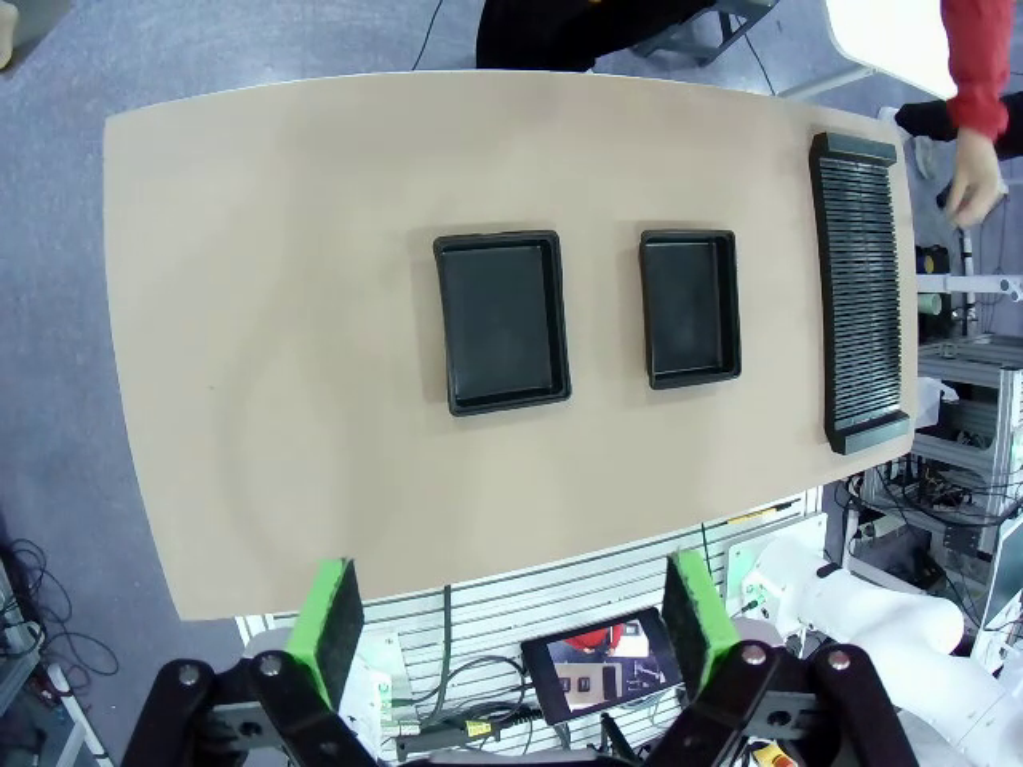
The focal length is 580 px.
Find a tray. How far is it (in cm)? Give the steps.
Pixel: (502, 304)
Edge pixels: (495, 233), (511, 408)
Span in pixels = sqrt((511 - 495)**2 + (408 - 233)**2) = 176 px
Actual span ~ 19.1 cm
Distance = focal length * actual span / span in pixels = 580 * 19.1 / 176 = 62.9 cm
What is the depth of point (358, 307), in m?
0.59
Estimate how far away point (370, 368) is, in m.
0.61
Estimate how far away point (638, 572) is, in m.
0.91
